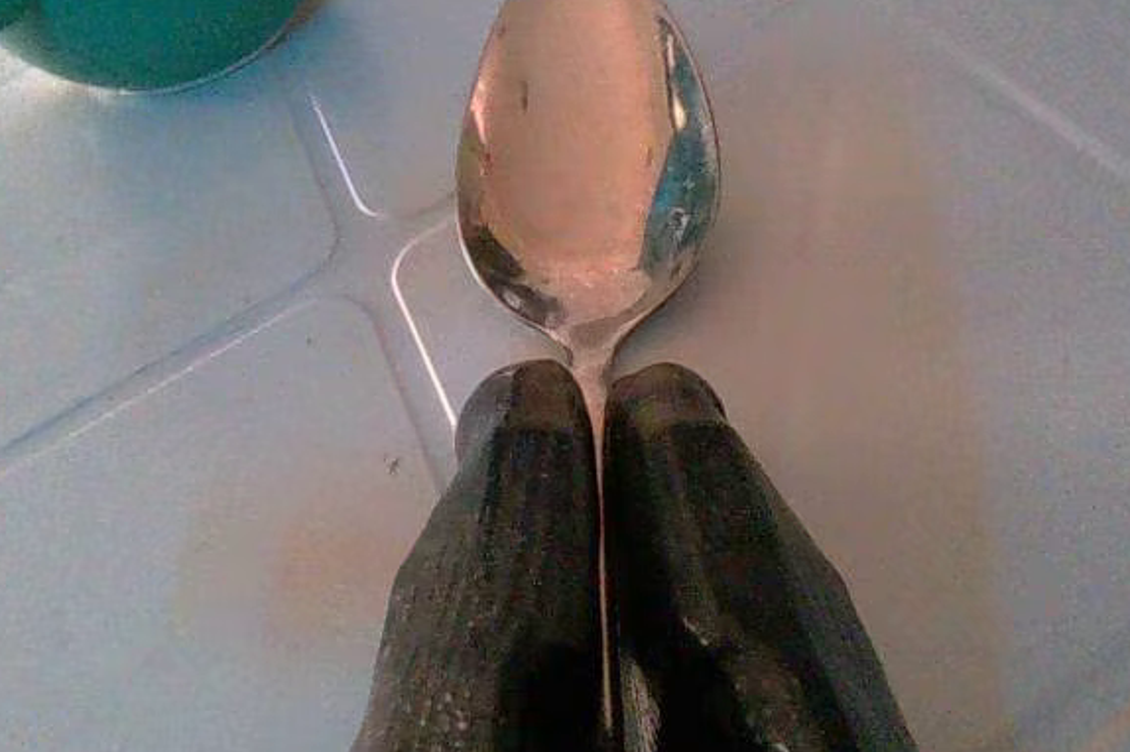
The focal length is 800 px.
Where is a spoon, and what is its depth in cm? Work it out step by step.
Location: (585, 152)
Opposite edges: (458, 165), (696, 260)
Apparent span = √((696 − 458)² + (260 − 165)²) = 256 px
Real span ≈ 4.0 cm
Depth = focal length × real span / apparent span = 800 × 4.0 / 256 = 12.5 cm
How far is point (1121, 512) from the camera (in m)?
0.094
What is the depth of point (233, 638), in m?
0.099
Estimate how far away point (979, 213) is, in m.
0.122
